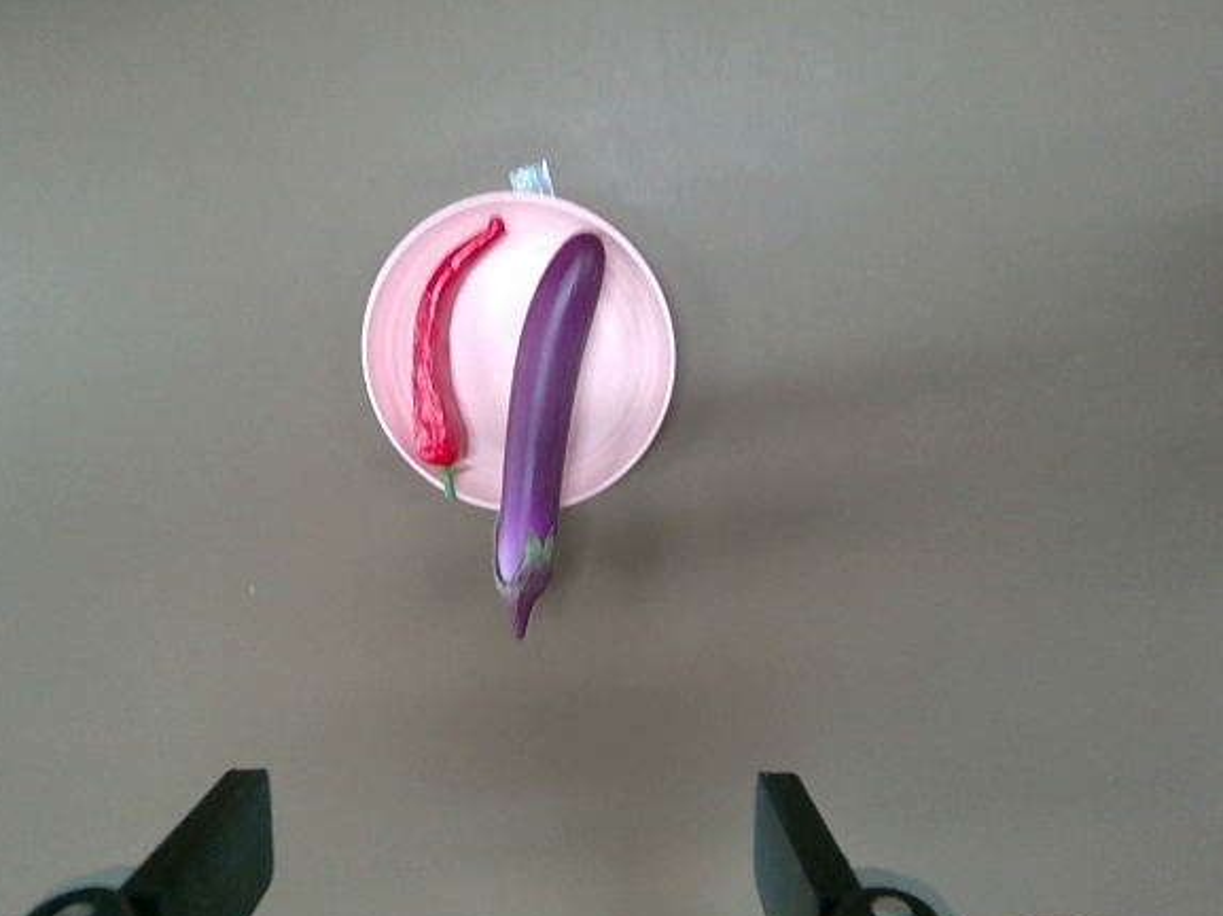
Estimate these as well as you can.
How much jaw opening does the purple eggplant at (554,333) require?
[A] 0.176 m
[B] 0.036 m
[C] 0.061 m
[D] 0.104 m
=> [B]
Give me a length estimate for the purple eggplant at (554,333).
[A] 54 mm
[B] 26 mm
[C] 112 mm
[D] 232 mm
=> [D]
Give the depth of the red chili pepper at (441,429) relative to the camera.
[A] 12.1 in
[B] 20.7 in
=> [B]
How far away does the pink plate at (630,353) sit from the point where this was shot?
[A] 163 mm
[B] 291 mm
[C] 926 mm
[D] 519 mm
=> [D]
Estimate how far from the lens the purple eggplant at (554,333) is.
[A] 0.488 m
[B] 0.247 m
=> [A]
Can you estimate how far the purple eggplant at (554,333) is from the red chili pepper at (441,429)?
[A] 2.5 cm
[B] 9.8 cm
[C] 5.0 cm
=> [B]
